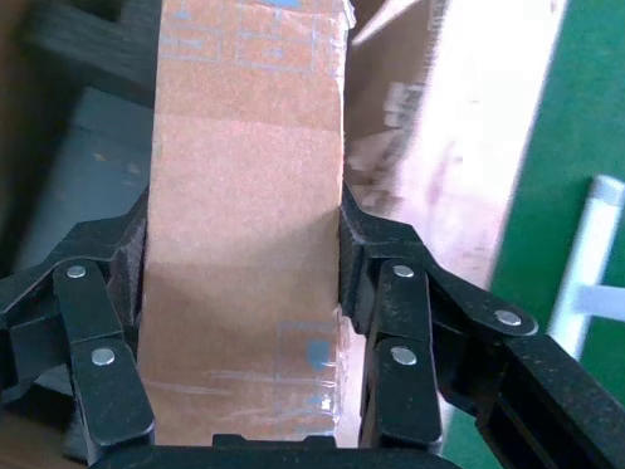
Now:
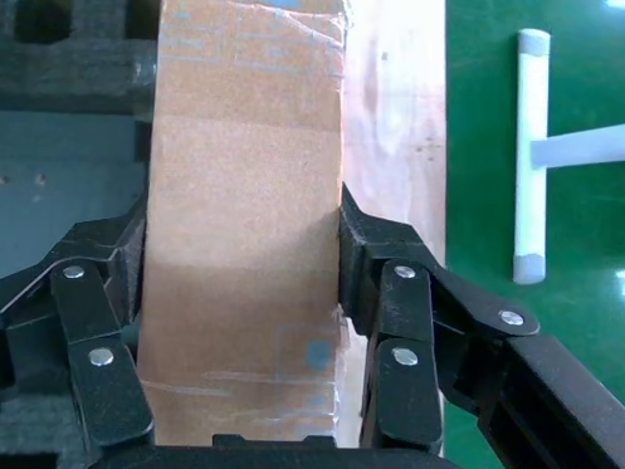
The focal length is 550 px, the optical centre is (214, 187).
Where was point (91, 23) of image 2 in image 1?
hidden
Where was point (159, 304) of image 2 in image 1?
moved
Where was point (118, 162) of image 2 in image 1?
hidden
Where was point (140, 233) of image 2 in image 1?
on the gripper
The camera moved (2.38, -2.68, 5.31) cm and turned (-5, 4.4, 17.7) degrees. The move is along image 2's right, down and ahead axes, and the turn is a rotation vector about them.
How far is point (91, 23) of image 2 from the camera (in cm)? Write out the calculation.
Same point in image 1: hidden, so can't triangulate
Depth by eye: about 40.8 cm
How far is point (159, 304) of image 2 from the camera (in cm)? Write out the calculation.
Same point in image 1: it moved, so can't triangulate
Depth by eye: about 13.8 cm
